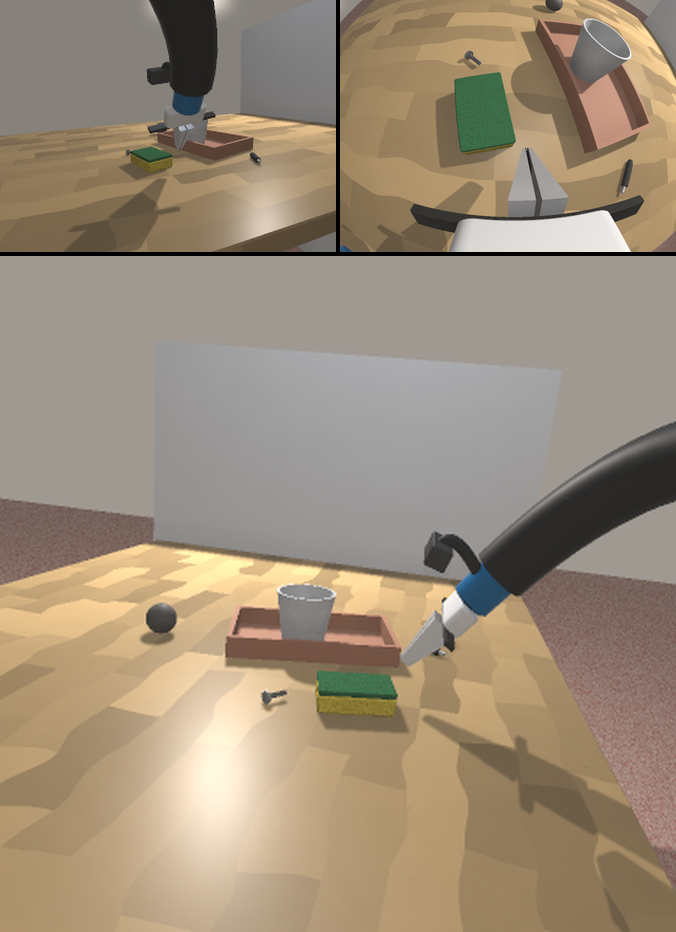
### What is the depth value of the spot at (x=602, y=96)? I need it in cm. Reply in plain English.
The estimated depth of the spot at (x=602, y=96) from the camera is 20.3 cm.

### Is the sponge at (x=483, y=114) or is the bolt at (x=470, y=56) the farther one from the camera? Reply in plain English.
Of the sponge at (x=483, y=114) and the bolt at (x=470, y=56), the camera is farther from the bolt.

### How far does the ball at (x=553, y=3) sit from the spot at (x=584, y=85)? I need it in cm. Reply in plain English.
The spot at (x=584, y=85) and the ball at (x=553, y=3) sit about 22.0 cm from each other.

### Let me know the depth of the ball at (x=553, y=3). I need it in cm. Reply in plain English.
The image puts the ball at (x=553, y=3) at a depth of 24.6 cm.

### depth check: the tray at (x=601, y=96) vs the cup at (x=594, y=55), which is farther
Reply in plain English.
When the tray at (x=601, y=96) and the cup at (x=594, y=55) are compared by camera distance, the farther is the tray.

